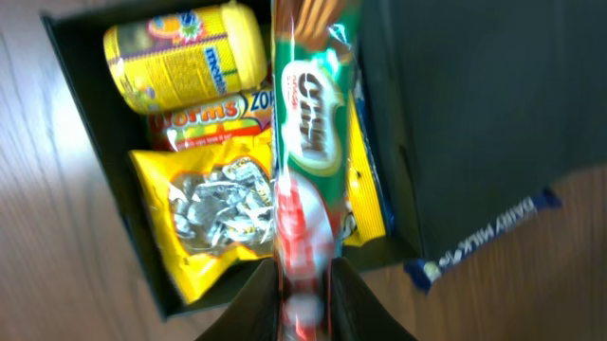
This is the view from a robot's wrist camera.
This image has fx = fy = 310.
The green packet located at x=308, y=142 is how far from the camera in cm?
7.9 centimetres.
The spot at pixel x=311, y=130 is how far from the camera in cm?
7.8 centimetres.
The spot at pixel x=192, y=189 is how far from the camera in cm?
20.6 centimetres.
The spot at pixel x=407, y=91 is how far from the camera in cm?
18.5 centimetres.
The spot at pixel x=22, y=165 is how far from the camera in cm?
25.9 centimetres.
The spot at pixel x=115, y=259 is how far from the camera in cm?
28.0 centimetres.
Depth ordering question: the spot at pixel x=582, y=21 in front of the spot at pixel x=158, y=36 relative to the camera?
Nope.
